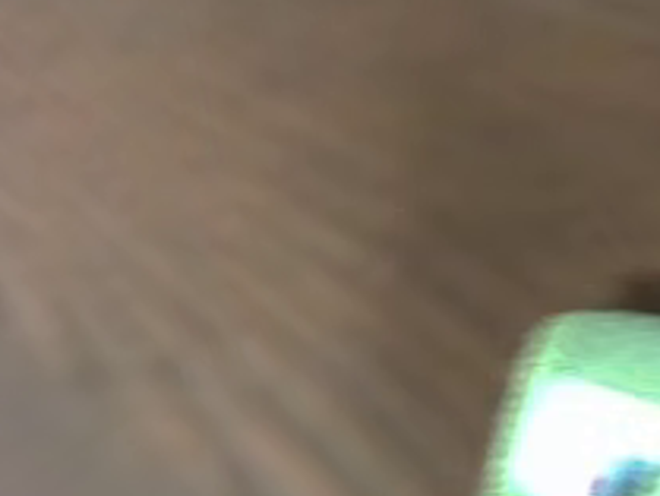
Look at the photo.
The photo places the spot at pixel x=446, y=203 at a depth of 23.1cm.
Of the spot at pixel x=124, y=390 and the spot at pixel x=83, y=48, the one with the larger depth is the spot at pixel x=83, y=48.
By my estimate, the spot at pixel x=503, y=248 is 21.8cm from the camera.
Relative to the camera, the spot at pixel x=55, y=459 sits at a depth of 30.0cm.
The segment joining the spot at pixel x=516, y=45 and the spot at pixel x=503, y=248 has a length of 4.7cm.
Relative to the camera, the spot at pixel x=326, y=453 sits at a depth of 23.6cm.
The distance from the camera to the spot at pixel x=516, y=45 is 22.9cm.
